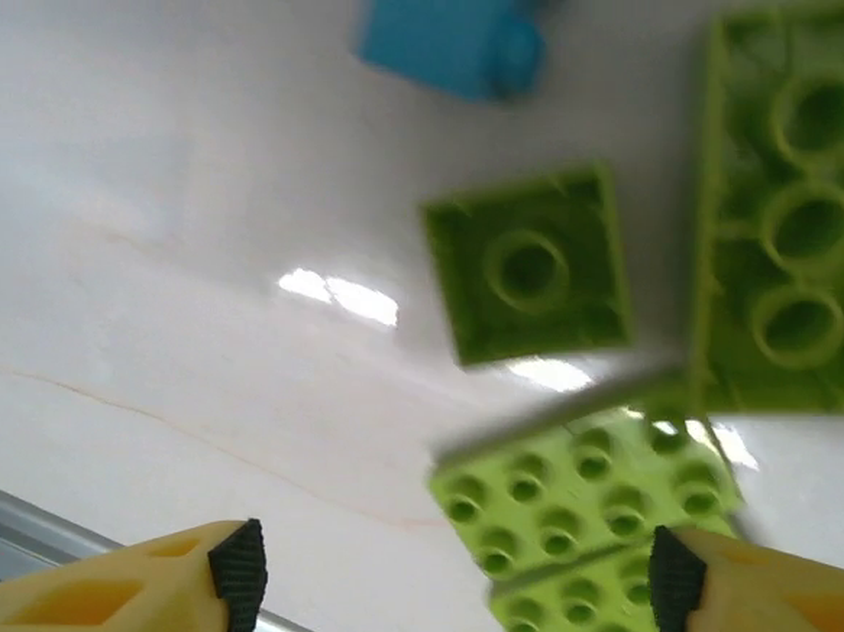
Q: How much further along its pointing direction must the tool tip go to reach the level of the small light blue lego seen at (474, 49)? (in centimetres) Just the number.
A: 2.1
Q: How far would my fingertips travel in a straight line to get to the lime green square lego seen at (529, 259)? (in centimetres) Just the number.
A: 5.2
Q: Up or down in the image to point at the small light blue lego seen at (474, 49)?
A: up
